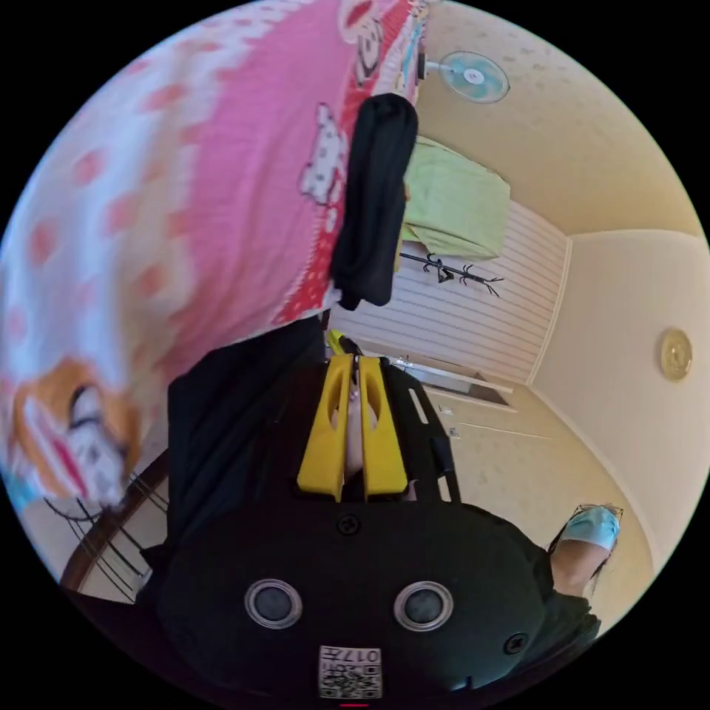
[request] what is distance of the spot at pixel (450, 194) to the camera
A rough figure will do.
[reply] The depth is 1.5 m.
[request] Along the viewing direction, how far away is the spot at pixel (472, 373)? A rough figure will do.
[reply] 2.4 m or so.
[request] Can you tell how far the spot at pixel (383, 321) is from the camera? A rough figure will do.
[reply] Somewhere near 2.4 m.
[request] how far the spot at pixel (528, 371) from the spot at pixel (383, 321)
A rough figure will do.
[reply] 2.2 m or so.
[request] Give me the range from the camera to the spot at pixel (388, 318). A rough figure will do.
[reply] Estimated at 2.4 m.
[request] Find the depth of the spot at pixel (528, 371). A rough figure will do.
[reply] I'd estimate 2.4 m.
[request] Compute the depth of the spot at pixel (441, 284) in camera coordinates. A rough figure will do.
[reply] It's about 2.2 m away.
[request] The spot at pixel (473, 292) — depth? A rough figure will do.
[reply] That's 2.1 m.
